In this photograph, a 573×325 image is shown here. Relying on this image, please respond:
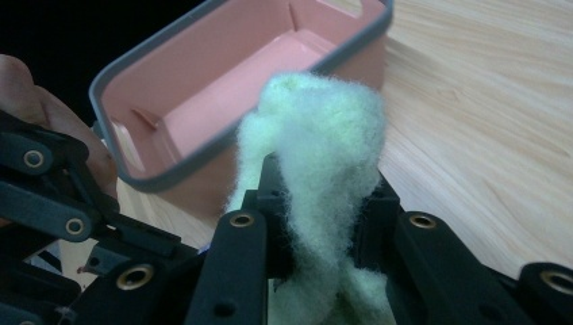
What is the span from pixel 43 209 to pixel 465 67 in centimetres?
34.7

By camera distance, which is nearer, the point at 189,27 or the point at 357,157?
the point at 357,157

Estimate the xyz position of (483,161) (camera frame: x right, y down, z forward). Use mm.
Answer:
(161, 0, 239)

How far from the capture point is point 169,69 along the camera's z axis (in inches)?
13.62

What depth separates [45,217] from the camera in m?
0.07

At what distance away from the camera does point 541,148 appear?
23.2 centimetres

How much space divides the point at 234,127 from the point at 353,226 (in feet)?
0.49

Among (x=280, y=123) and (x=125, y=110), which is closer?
(x=280, y=123)

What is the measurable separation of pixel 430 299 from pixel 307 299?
0.120 ft

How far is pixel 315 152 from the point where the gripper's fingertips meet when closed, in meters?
0.04

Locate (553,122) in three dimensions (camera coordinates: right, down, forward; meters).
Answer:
(0.221, -0.033, 0.241)

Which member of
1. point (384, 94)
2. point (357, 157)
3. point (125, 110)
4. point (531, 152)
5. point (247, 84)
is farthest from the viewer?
point (247, 84)

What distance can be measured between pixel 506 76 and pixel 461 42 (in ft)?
0.21

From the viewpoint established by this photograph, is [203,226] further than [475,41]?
No

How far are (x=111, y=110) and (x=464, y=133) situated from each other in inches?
13.50

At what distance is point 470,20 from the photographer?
328mm

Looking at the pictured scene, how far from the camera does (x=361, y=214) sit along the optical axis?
78mm

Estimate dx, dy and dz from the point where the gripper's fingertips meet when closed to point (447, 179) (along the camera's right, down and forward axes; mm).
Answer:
(123, 8, 127)

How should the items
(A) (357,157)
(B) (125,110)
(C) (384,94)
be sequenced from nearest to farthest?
(A) (357,157), (C) (384,94), (B) (125,110)

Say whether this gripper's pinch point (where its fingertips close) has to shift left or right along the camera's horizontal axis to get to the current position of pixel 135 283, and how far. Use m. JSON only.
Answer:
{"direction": "left", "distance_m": 0.037}

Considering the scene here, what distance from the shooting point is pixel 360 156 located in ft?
0.25

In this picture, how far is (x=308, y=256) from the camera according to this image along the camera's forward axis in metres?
0.08

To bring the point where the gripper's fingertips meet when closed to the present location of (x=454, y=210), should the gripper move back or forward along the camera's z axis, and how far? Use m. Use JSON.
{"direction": "forward", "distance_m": 0.112}

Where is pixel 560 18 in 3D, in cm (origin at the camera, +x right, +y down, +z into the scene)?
(27.6, -14.5, 29.6)

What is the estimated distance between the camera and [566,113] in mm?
242

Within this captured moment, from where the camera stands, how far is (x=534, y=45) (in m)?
0.29

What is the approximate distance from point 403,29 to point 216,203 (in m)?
0.29
